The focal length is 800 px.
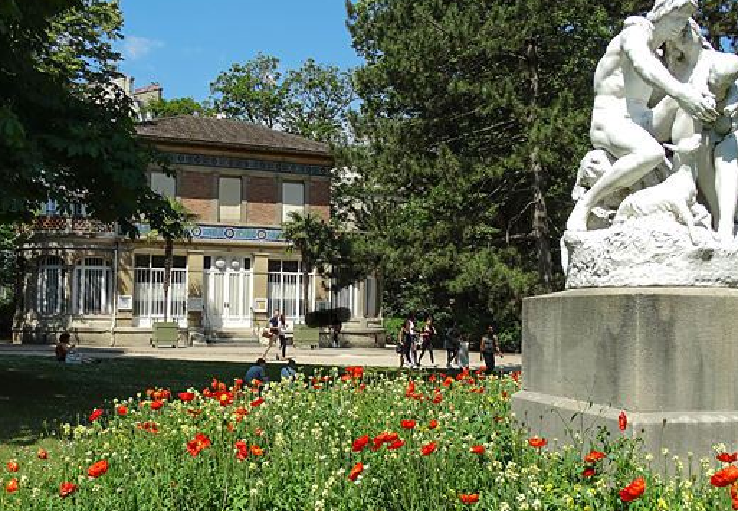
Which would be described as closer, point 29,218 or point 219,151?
point 29,218

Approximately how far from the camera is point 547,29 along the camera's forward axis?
19.2 m

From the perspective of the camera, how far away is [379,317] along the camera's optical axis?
38254 mm

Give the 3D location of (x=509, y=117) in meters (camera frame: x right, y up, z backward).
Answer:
(3.55, 3.48, -20.24)

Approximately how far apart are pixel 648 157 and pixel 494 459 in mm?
3036

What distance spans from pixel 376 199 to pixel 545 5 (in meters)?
19.1

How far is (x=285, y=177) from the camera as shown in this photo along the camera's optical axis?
37.7 metres

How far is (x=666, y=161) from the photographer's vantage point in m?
7.02

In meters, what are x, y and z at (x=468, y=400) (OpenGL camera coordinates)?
(1.01, -1.48, -8.17)

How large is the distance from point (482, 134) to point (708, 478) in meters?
16.4

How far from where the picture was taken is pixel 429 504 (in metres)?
4.73

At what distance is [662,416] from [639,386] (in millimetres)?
255

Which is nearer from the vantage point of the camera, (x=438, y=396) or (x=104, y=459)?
(x=104, y=459)

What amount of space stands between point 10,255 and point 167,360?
2322cm

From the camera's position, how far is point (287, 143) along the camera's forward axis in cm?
3799

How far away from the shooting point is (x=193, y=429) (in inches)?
241

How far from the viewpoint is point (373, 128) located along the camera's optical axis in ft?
67.0

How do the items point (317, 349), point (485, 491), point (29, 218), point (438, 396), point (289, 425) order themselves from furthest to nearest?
point (317, 349) → point (29, 218) → point (438, 396) → point (289, 425) → point (485, 491)

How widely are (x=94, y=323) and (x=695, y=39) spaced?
101 ft

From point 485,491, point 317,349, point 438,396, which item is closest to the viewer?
point 485,491

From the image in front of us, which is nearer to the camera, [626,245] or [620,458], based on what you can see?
[620,458]

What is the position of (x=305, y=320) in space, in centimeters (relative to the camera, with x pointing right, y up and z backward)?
(-291, -297, -3674)

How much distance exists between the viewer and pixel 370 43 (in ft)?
71.8
